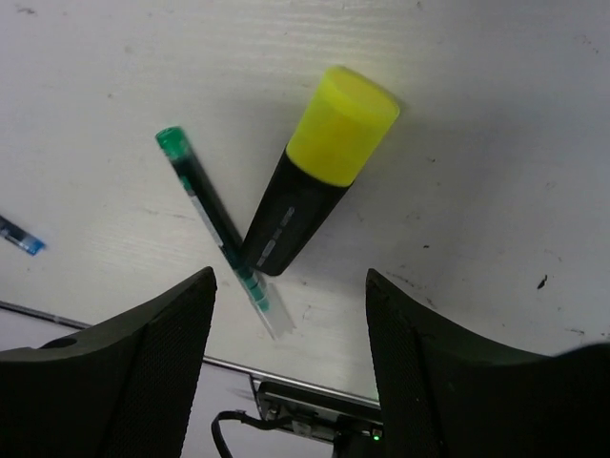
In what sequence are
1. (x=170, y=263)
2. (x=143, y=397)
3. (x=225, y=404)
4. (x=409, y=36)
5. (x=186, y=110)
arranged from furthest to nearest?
(x=225, y=404) > (x=170, y=263) > (x=186, y=110) > (x=409, y=36) > (x=143, y=397)

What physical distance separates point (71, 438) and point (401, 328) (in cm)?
7.2

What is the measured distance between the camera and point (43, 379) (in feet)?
0.170

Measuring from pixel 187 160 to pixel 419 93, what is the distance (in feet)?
0.310

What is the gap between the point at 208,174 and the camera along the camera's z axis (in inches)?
6.45

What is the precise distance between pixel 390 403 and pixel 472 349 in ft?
0.138

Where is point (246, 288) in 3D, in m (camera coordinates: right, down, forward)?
(-0.032, 0.029, 0.203)

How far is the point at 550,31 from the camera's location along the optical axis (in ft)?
0.319

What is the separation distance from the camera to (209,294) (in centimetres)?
14.0

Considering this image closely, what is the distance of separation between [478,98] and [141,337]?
0.376 feet

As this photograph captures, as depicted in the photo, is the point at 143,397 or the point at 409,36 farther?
the point at 409,36

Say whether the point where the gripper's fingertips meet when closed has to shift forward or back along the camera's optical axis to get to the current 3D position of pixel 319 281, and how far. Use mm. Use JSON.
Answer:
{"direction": "forward", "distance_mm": 47}

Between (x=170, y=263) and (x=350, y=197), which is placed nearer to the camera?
(x=350, y=197)

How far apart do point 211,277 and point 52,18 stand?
108mm

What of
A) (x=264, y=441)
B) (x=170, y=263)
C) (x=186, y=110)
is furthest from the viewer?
(x=264, y=441)

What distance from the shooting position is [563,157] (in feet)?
0.390

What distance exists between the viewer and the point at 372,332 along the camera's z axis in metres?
0.133

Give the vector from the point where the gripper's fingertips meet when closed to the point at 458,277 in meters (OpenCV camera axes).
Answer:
(0.076, 0.003, 0.019)

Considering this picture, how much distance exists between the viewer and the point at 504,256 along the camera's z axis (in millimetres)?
153

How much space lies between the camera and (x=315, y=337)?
237mm

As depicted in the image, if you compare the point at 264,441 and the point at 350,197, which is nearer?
the point at 350,197

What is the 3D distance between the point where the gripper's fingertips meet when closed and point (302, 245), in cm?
2.1

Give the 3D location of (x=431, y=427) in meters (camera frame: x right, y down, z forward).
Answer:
(0.025, 0.038, 0.072)

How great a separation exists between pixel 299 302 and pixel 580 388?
0.595ft

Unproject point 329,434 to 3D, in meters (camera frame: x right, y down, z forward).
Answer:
(0.022, 0.184, 0.341)

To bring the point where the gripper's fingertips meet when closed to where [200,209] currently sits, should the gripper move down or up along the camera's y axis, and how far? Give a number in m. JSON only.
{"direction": "up", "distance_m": 0.028}

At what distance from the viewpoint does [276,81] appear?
0.126 meters
